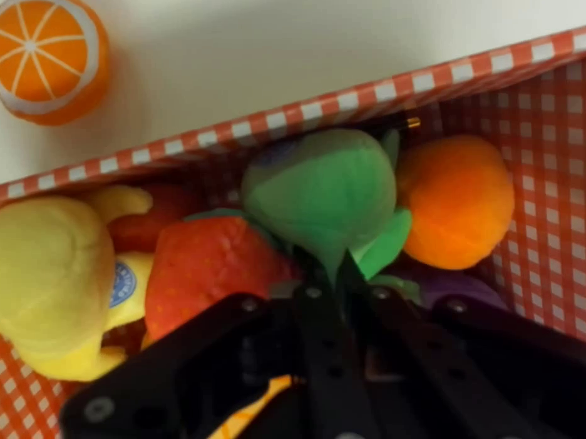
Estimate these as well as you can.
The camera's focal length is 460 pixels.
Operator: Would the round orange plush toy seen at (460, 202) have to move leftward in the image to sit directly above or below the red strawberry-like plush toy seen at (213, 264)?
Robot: yes
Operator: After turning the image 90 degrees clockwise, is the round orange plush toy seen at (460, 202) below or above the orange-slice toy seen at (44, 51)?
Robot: below
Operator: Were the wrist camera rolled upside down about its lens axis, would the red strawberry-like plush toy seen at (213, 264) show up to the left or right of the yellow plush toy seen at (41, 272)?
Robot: left
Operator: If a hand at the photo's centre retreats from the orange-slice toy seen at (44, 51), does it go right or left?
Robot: right
